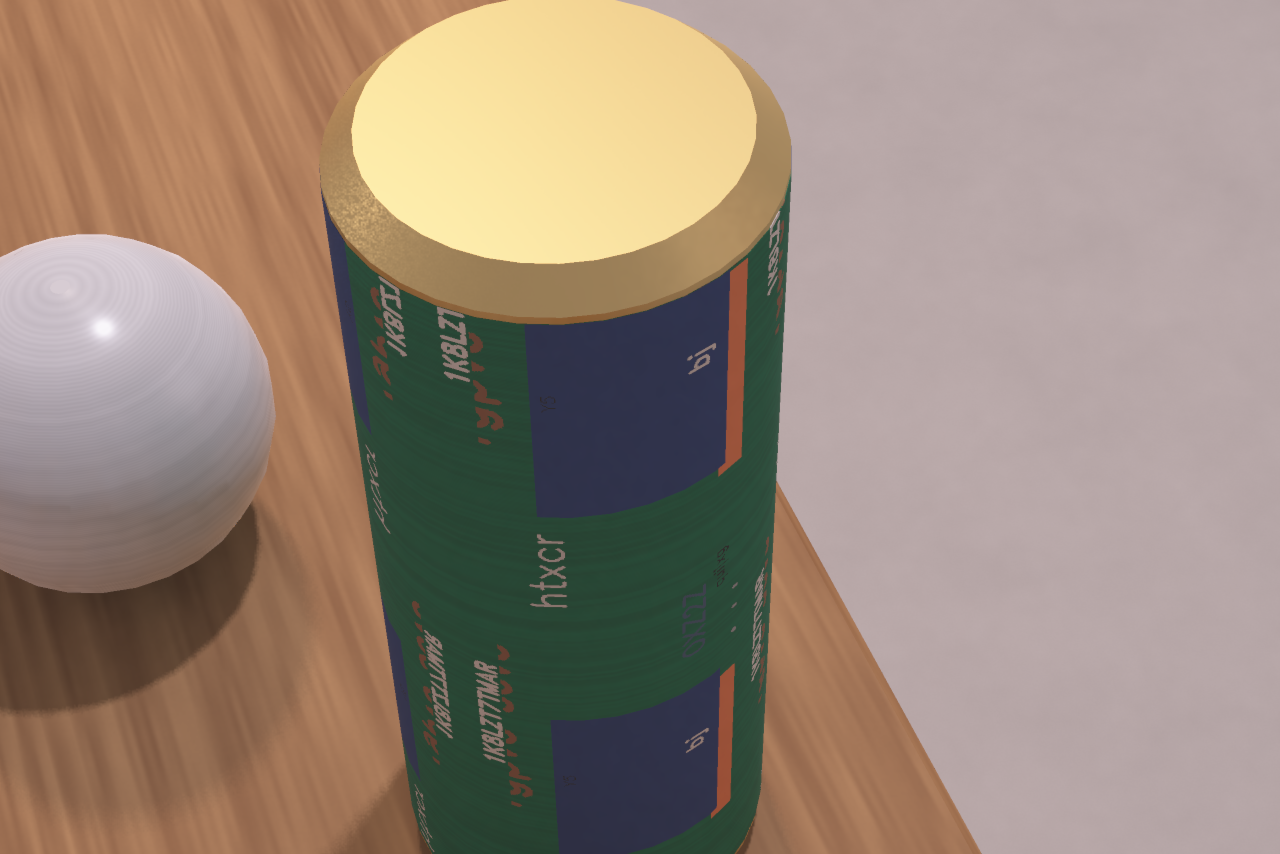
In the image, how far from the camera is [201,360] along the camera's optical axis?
1.188 feet

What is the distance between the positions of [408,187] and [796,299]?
3.378ft

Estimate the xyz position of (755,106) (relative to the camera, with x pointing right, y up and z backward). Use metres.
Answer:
(0.013, 0.036, -0.267)

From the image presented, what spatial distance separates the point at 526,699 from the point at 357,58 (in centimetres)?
21.3

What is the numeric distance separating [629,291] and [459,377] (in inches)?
0.88

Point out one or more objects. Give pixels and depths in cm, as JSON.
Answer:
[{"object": "ball", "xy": [122, 413], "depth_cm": 35.3}]

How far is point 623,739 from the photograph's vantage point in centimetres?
31.0

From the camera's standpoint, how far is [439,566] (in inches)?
11.42

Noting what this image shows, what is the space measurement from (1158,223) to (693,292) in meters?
1.10

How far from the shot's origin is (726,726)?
323 mm

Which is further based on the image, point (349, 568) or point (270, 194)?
point (270, 194)

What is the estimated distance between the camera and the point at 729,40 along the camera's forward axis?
1.43 m

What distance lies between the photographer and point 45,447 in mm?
352

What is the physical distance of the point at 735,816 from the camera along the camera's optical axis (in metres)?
0.34

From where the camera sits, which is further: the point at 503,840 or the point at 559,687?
the point at 503,840

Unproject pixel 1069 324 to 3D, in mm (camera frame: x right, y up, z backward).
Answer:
(227, 54, -1268)

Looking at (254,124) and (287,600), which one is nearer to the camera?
(287,600)

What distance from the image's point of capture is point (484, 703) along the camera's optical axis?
307 millimetres
